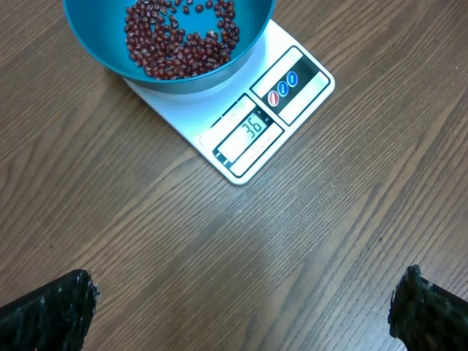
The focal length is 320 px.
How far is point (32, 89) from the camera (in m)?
0.33
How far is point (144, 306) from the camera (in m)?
0.30
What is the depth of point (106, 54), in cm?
26.6
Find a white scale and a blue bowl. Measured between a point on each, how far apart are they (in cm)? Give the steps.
White scale: at (238, 118), depth ≈ 31.2 cm
Blue bowl: at (95, 16), depth ≈ 26.6 cm
Offset in the image plane ≈ 14.4 cm
Depth offset = 31.2 − 26.6 = 4.6 cm
Distance = √(offset in the image plane² + depth offset²) = √(14.4² + 4.6²) = 15.1 cm
